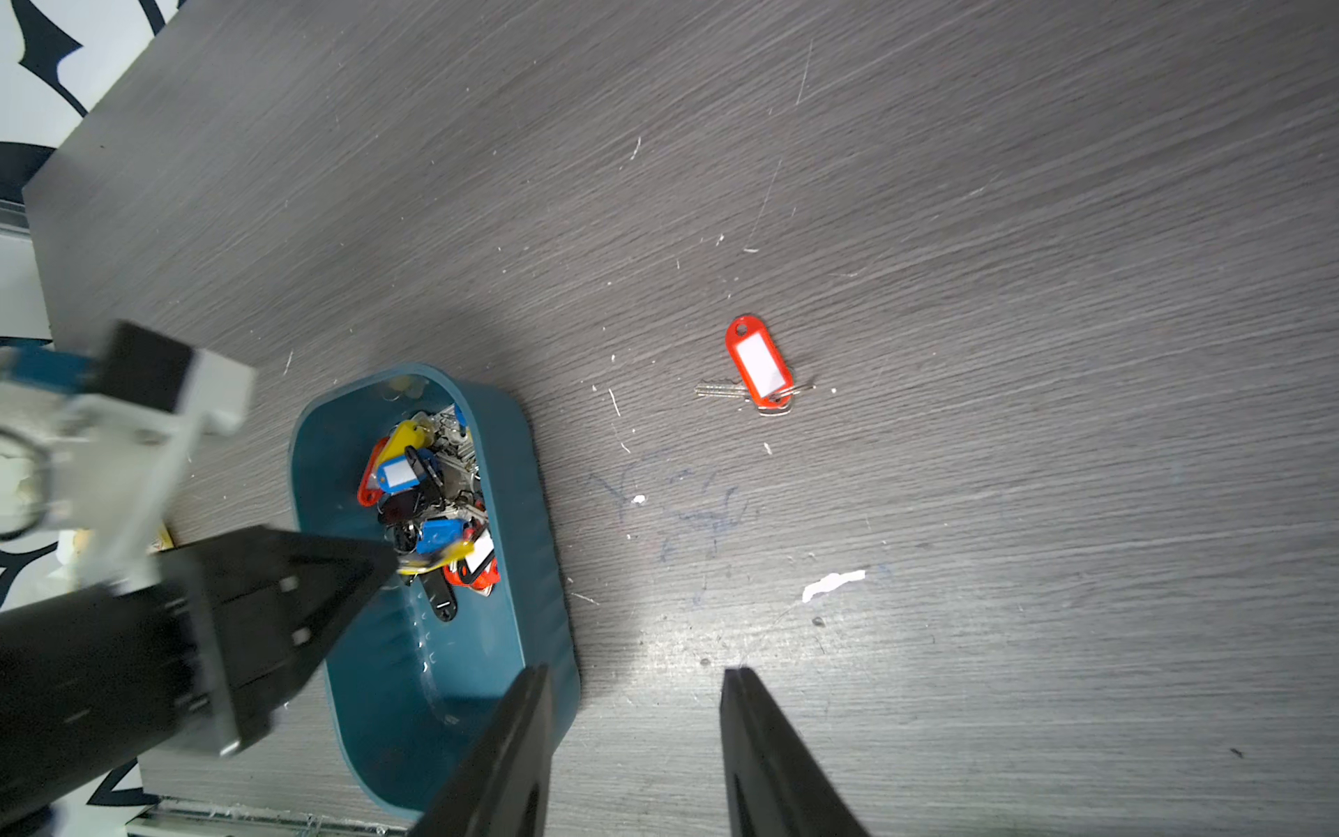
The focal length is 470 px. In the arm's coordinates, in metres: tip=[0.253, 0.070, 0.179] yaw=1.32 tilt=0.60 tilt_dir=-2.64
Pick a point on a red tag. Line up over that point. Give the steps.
Red tag: at (757, 367)
Spot straight below the gripper: (787, 510)
Gap right in the image ≈ -0.015 m
Gap up in the image ≈ 0.071 m
Image right, in the arm's axes = (cos(yaw), sin(yaw)) = (cos(1.32), sin(1.32)) = (0.248, 0.969)
Image up, in the arm's axes = (-sin(yaw), cos(yaw)) = (-0.969, 0.248)
Move = gap right × image right + gap up × image up = -0.015 × (0.248, 0.969) + 0.071 × (-0.969, 0.248) = (-0.073, 0.003) m
Goal = tip + move = (0.253, 0.070) + (-0.073, 0.003) = (0.180, 0.073) m
Length of the move = √((-0.073)² + 0.003²) = 0.073 m
Lined up to begin with (within 0.02 m)? 0.073 ≥ 0.02, so no
